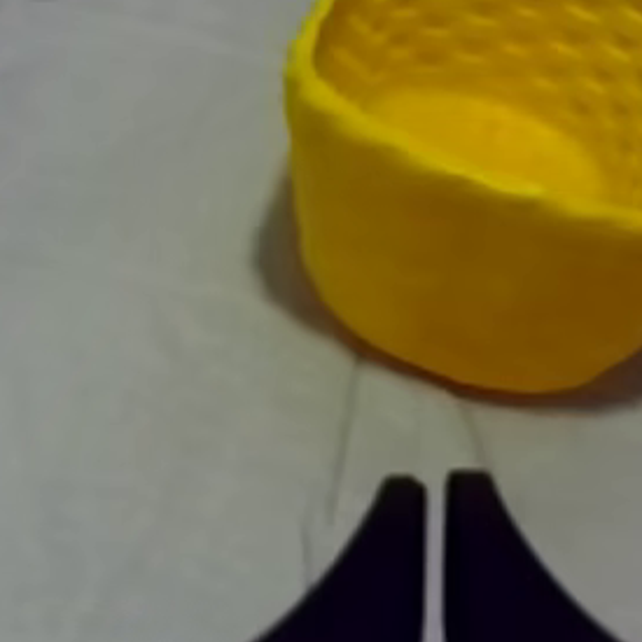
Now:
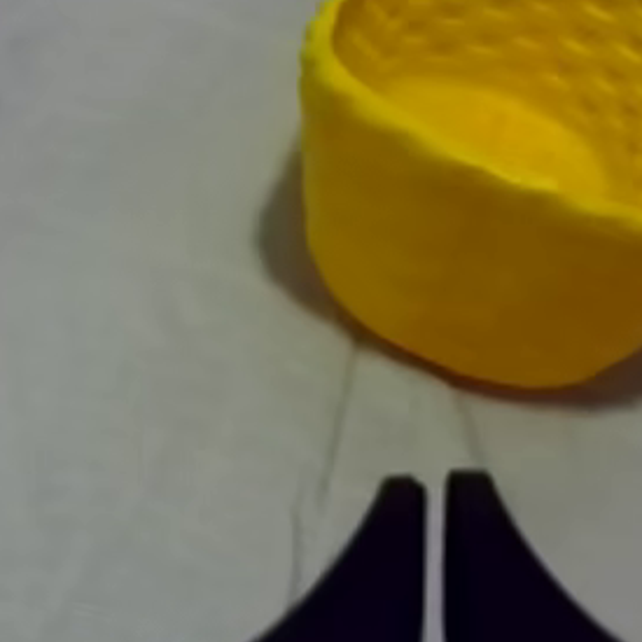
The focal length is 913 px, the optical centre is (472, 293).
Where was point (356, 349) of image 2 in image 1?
[358, 364]
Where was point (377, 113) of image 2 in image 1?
[361, 129]
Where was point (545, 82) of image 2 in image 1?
[534, 87]
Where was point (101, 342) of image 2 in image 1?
[104, 371]
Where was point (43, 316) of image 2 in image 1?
[45, 348]
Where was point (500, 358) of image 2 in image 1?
[502, 365]
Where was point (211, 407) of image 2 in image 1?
[216, 429]
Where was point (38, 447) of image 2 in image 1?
[47, 478]
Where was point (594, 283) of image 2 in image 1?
[589, 285]
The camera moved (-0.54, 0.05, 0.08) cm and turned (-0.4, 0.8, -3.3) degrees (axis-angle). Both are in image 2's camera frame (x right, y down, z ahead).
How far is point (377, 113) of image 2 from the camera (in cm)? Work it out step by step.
Match in image 1: (361, 129)
Lens distortion: small
With the camera's turn undone = (361, 129) rotated by (0.4, -0.8, 3.3) degrees = (358, 116)
Parallax in x = 358 - 377 = -19 px
Pixels from centre = 358 - 472 = -114 px
Depth = (focal length · move right - pixels from centre · move ahead) / parallax = (913 · (-0.54) - (-114) · 0.08) / (-19) = (-493.02 - (-9.12)) / (-19) = -483.9 / (-19) = 25.5 cm
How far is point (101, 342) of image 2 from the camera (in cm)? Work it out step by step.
Match in image 1: (104, 371)
Lens distortion: too large to triangulate
Depth ≈ 30.0 cm
